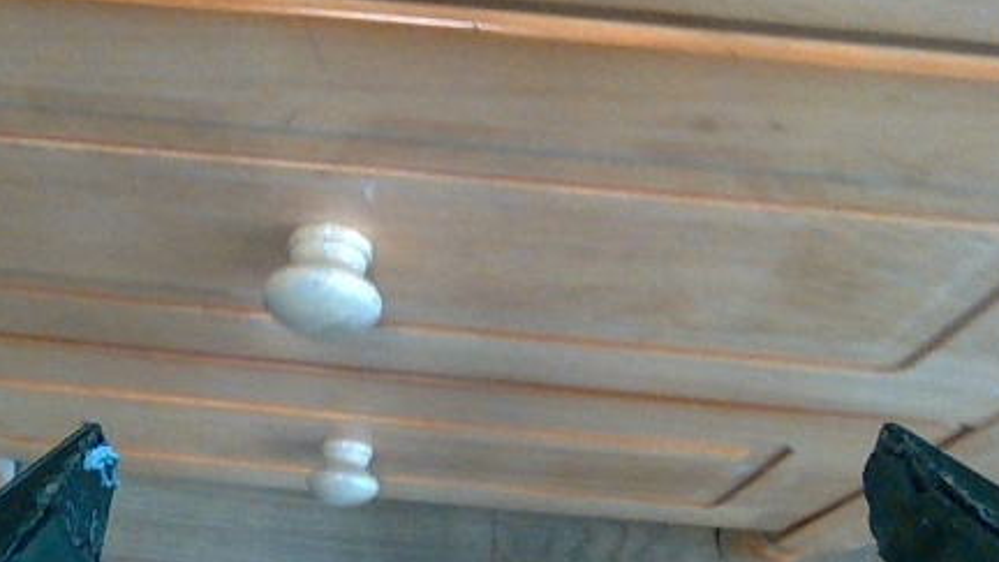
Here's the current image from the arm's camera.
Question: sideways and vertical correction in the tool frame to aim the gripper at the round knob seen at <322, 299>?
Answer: left by 0.024m, down by 0.034m

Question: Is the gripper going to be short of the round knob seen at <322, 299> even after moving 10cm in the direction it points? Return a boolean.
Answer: false

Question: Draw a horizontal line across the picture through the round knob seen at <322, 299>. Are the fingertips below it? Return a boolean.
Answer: true

